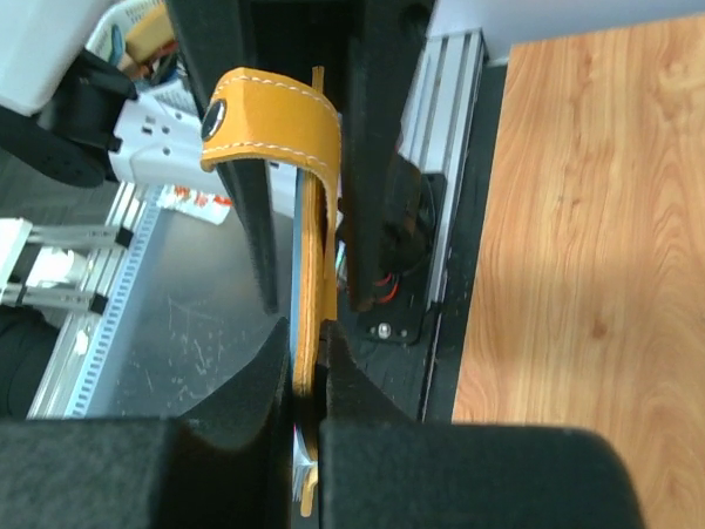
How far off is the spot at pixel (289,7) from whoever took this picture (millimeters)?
140 millimeters or so.

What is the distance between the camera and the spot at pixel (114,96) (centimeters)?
Maybe 39.2 centimeters.

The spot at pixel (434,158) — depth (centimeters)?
Estimated at 59.2 centimeters.

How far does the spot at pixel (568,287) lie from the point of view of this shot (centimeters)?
That's 47.1 centimeters.

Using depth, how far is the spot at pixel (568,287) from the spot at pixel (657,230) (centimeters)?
Around 9.1 centimeters, point to point.

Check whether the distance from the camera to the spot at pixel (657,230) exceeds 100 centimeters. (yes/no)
No.

